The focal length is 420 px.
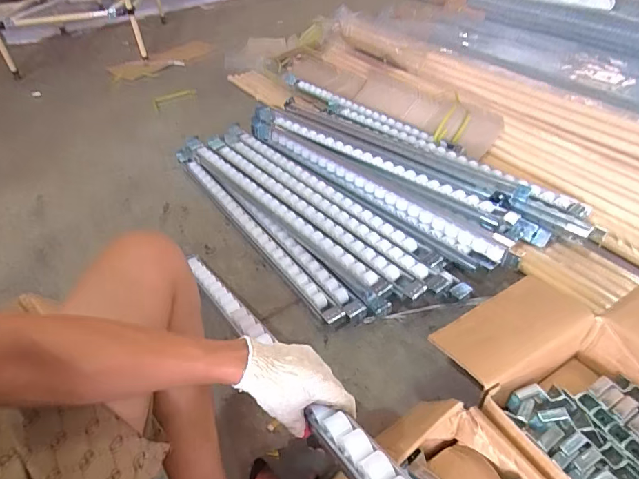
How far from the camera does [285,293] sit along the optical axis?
97.4 cm

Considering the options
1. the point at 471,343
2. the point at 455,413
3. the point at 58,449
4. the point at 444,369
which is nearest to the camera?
the point at 58,449

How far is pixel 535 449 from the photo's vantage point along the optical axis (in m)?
0.59

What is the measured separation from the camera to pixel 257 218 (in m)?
1.15

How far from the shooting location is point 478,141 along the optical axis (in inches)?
52.11

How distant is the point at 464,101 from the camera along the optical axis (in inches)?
55.56

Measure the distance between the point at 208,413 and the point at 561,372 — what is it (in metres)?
0.67

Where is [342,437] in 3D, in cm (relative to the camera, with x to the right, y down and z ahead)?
(2.6, 21.8, 46.2)

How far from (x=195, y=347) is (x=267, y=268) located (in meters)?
0.61

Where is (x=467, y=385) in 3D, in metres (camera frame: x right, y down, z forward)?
(0.285, 0.282, 0.809)

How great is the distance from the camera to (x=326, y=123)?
1380mm

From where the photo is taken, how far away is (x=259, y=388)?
0.46 metres

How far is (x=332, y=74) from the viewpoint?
194.4cm

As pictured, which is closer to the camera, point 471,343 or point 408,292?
point 471,343

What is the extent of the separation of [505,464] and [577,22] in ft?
6.63

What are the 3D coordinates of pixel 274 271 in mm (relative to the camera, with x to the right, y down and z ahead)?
(-109, 79, 1026)

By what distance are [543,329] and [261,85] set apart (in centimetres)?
176.9

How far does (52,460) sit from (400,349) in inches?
24.35

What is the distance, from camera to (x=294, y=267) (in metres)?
0.98

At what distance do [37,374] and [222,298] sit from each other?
1.477ft

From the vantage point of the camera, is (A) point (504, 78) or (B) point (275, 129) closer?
(B) point (275, 129)

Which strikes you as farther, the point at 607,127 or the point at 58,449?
the point at 607,127

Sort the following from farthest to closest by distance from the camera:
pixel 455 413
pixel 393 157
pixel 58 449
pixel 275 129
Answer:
1. pixel 275 129
2. pixel 393 157
3. pixel 455 413
4. pixel 58 449
